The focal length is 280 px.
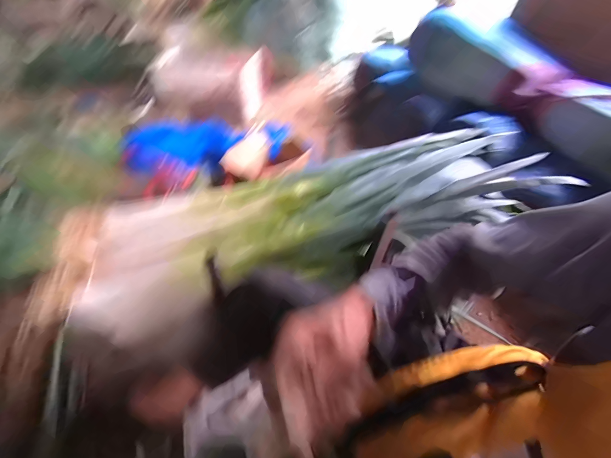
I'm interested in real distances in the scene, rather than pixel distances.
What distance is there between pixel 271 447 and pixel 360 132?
1.985 meters

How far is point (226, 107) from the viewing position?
1783mm

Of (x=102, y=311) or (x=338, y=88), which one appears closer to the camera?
(x=102, y=311)

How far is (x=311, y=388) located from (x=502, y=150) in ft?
3.781

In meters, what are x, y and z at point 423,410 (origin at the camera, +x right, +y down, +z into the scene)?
(0.165, 0.254, 0.394)

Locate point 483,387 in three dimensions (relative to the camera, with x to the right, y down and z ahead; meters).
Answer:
(0.225, 0.201, 0.358)

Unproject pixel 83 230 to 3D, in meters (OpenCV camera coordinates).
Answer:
(-0.479, 0.003, 0.610)

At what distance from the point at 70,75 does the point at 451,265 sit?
105.95 inches

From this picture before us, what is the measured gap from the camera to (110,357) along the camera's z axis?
77.9 cm

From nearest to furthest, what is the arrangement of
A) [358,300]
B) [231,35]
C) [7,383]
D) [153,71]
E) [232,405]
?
1. [358,300]
2. [232,405]
3. [7,383]
4. [153,71]
5. [231,35]

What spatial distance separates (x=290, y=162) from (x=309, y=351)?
3.151 ft

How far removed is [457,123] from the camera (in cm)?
114.3

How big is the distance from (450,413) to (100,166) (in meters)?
1.277

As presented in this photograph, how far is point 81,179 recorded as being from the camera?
103.5cm

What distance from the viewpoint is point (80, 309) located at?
520 mm

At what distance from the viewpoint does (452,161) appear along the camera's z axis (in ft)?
2.137

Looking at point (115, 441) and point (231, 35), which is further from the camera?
point (231, 35)

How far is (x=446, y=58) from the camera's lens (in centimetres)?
125.9

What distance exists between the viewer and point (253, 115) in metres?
2.023

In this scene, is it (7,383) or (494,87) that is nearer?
(7,383)

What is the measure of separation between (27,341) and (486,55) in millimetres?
1862

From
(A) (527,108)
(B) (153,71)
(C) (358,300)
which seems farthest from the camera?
(B) (153,71)

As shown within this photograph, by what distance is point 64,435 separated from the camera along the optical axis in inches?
26.01
